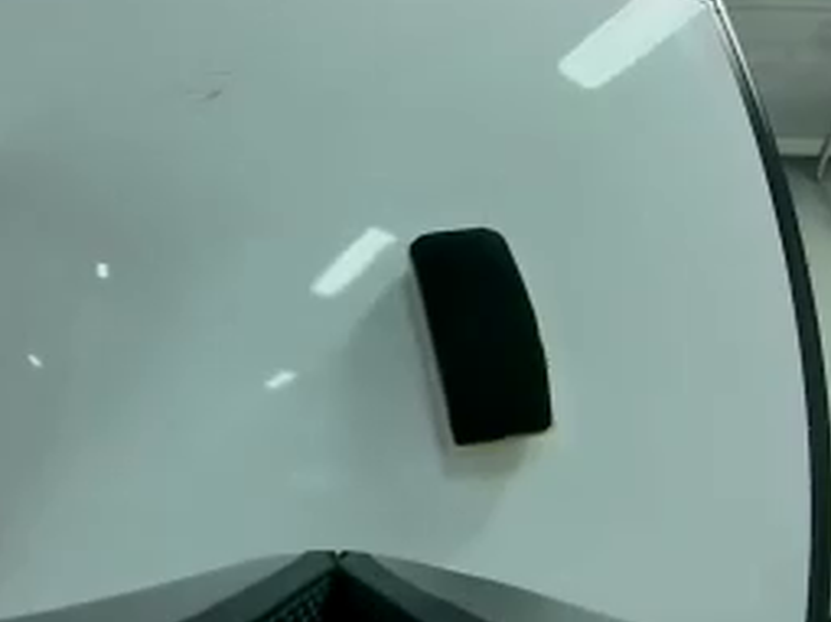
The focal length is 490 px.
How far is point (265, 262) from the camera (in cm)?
26.7
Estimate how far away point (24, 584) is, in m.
0.213
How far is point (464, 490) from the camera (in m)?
0.232
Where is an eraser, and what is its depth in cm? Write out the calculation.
Position in the image: (483, 340)
Endpoints: (457, 230), (505, 439)
Span in pixels = √((505 - 457)² + (439 - 230)²) = 214 px
True span ≈ 11.2 cm
Distance from the camera = focal length · true span / span in pixels = 490 · 11.2 / 214 = 25.6 cm
